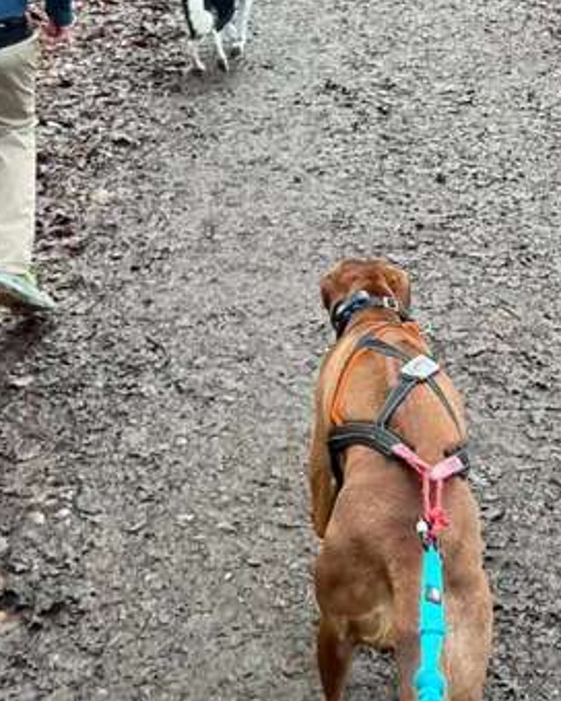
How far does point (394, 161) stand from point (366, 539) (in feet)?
15.4

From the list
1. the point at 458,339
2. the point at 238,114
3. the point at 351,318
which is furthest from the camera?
the point at 238,114

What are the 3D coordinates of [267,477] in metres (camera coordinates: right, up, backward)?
(-0.06, -0.53, -4.52)

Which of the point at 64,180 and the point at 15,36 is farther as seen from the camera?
the point at 64,180

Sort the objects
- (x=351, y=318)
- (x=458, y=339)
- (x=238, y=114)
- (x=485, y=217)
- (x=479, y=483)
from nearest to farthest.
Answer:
1. (x=351, y=318)
2. (x=479, y=483)
3. (x=458, y=339)
4. (x=485, y=217)
5. (x=238, y=114)

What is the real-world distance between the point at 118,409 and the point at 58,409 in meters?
0.27

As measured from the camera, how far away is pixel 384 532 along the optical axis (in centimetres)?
278

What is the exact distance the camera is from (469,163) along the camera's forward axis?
708 cm

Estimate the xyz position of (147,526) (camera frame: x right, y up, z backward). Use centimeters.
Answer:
(-53, -69, -427)

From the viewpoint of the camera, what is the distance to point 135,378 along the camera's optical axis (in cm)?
511

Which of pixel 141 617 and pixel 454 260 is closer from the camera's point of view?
pixel 141 617

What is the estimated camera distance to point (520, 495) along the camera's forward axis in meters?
4.43

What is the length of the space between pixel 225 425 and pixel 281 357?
583mm

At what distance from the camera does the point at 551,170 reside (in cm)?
700

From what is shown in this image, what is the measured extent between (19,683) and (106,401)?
61.7 inches

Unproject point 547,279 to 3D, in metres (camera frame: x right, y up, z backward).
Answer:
(1.51, 0.40, -5.89)

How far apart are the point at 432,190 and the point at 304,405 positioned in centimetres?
240

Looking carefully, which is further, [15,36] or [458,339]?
[458,339]

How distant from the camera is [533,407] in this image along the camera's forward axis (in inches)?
194

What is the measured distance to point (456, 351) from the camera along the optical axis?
5297 mm

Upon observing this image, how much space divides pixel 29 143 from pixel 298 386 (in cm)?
172

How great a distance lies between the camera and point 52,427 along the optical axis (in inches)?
188

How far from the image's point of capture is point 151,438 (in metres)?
4.74
